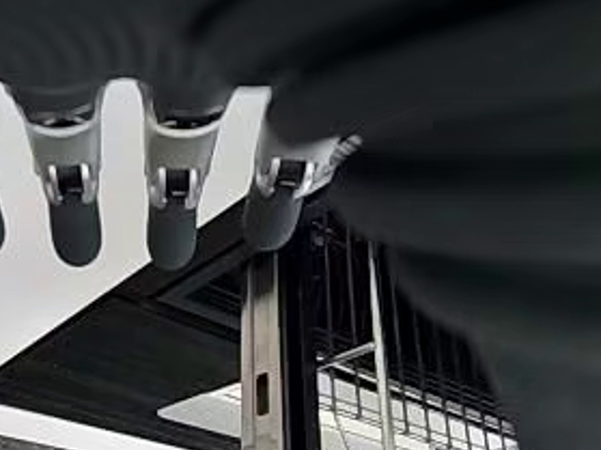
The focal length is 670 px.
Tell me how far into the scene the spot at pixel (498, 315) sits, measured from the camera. In camera coordinates, the spot at pixel (498, 315) has a depth of 7.1 cm.
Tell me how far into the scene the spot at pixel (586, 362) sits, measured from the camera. In camera coordinates, the spot at pixel (586, 362) has a depth of 6.8 cm.
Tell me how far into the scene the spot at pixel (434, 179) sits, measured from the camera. In camera coordinates, the spot at pixel (434, 179) has a depth of 7.0 cm.
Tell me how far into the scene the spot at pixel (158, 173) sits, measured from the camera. In camera coordinates, the spot at pixel (158, 173) has a depth of 16.9 cm.
